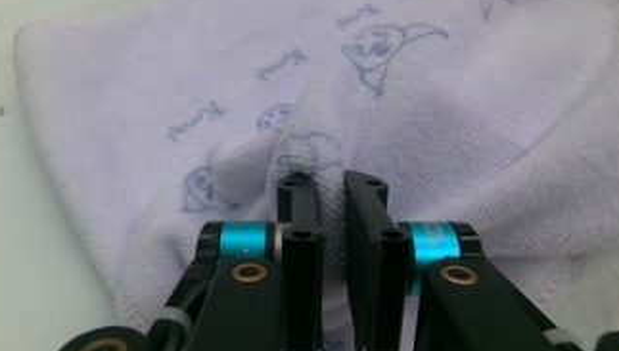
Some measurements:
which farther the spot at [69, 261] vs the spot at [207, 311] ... The spot at [69, 261]
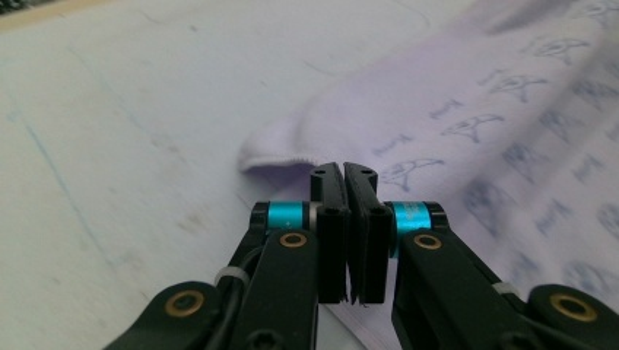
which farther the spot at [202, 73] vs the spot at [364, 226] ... The spot at [202, 73]
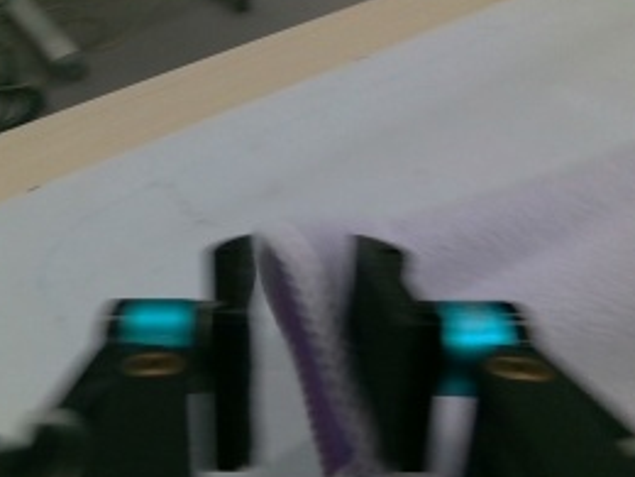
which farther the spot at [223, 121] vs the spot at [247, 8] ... The spot at [247, 8]
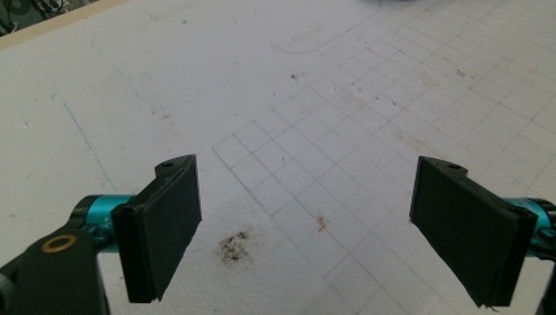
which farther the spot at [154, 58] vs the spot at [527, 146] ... The spot at [154, 58]
